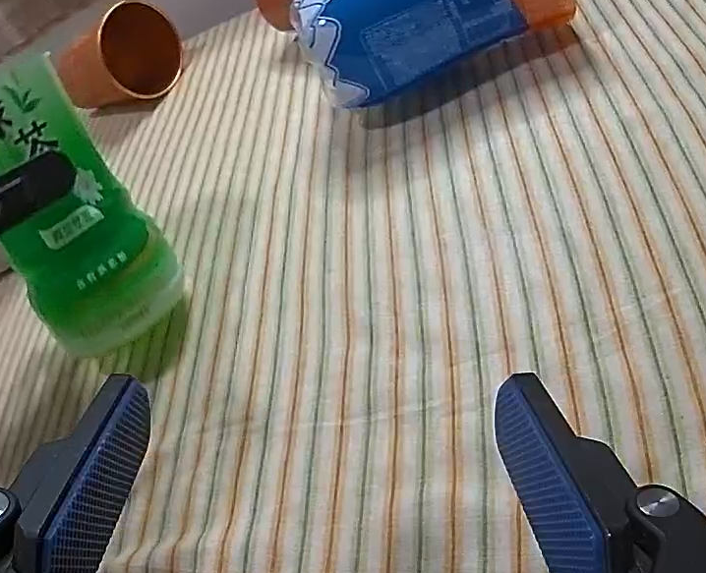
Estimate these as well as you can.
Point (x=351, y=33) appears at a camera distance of 24.3cm.
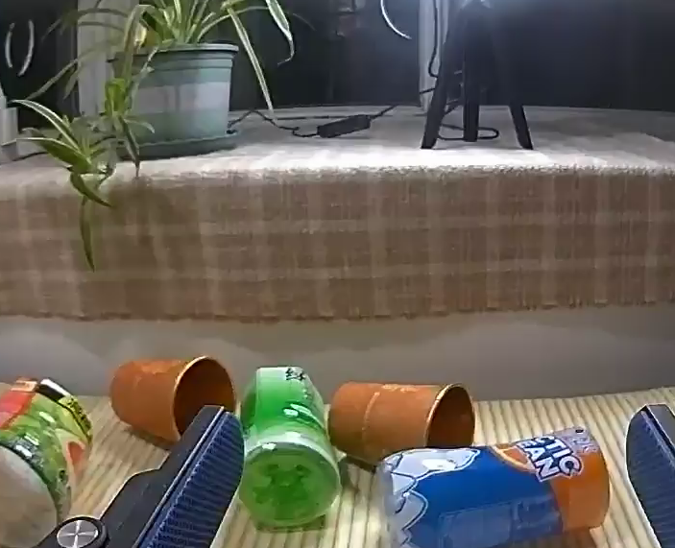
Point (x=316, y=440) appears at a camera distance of 34.8cm.
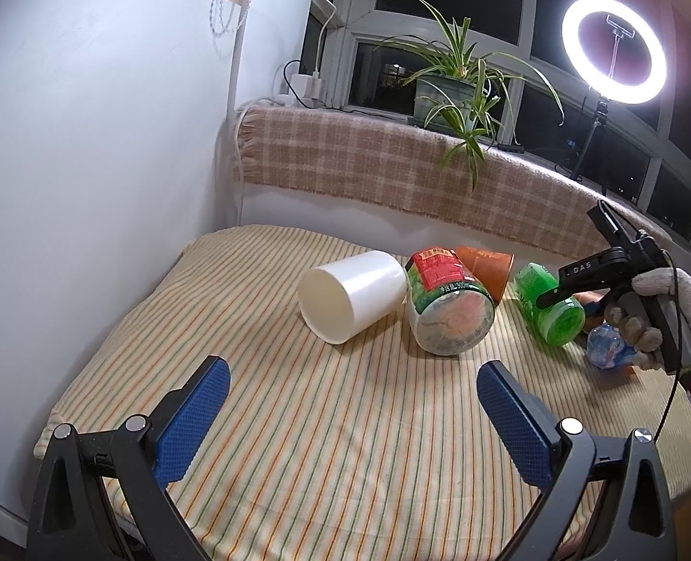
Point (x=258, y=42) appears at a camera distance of 41.3cm.
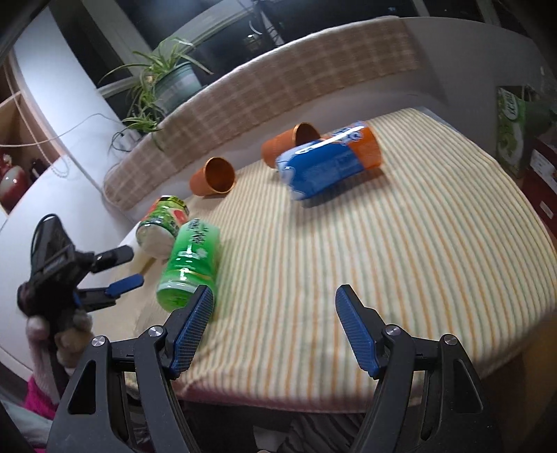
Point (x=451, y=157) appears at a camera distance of 19.4cm.
